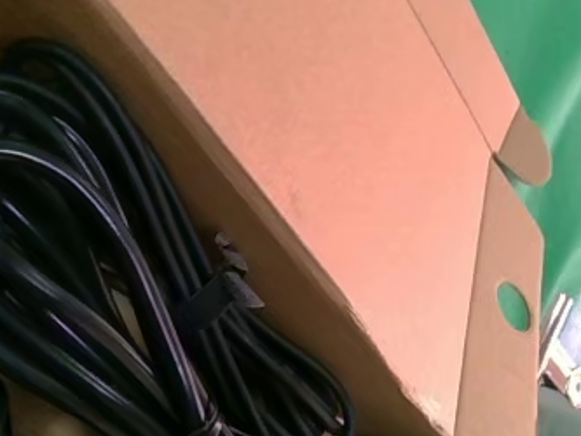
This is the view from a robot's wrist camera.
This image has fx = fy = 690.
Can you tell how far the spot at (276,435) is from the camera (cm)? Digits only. 24.0
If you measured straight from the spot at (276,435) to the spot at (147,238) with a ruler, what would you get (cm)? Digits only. 8.5
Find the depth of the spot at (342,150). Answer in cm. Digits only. 25.3
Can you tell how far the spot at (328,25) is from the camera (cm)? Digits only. 26.6
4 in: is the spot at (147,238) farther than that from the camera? Yes
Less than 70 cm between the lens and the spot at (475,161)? Yes
